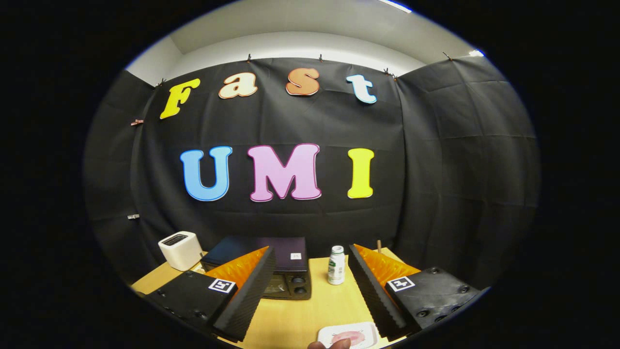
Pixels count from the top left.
Q: How much distance separates the camera from the spot at (x=255, y=202)? Roughly is fine.
A: Approx. 715 millimeters
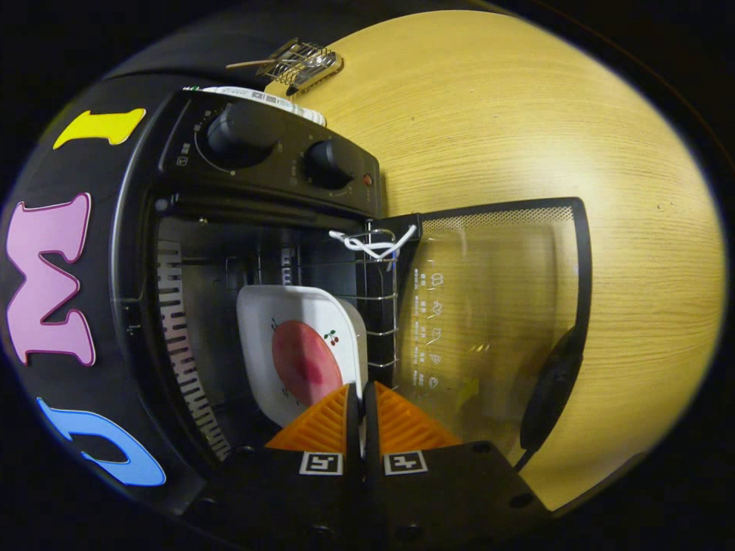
Q: How much distance separates the camera from the open toaster oven seen at (x=266, y=177)? Roughly is fine.
A: Approx. 113 millimeters
